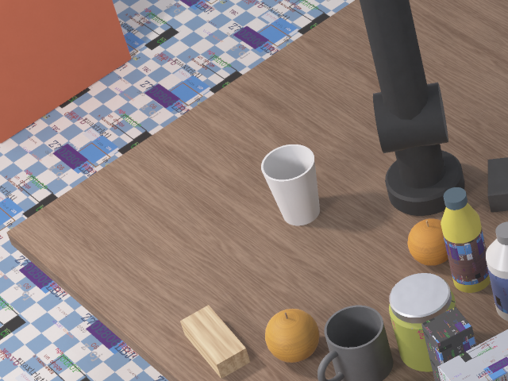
Operator: How distant is the mug at (356, 346) from the cup at (293, 182)? I need it in m.
Robot: About 0.27 metres
Operator: In this picture, how far from the camera is the cup at (293, 182)? I need it in m.
Robot: About 2.97 metres
Operator: Is pixel (17, 140) more in the foreground than the block at (215, 341)? Return a boolean.
Robot: False
Operator: I need to know if the mug at (356, 346) is closer than 4.9 metres to the camera. Return a boolean.
Robot: True
Operator: Let me know the depth of the jar at (415, 309). I need it in m.
Robot: About 2.72 metres
Operator: Depth estimate for pixel (475, 352), please. I need it in m.
Robot: About 2.41 metres
Operator: Work out which of pixel (362, 48) and pixel (437, 299) is closer to the camera.
Robot: Pixel (437, 299)
Operator: Give the depth of pixel (283, 259) relative to the camera. I need it in m.
Robot: About 3.00 metres
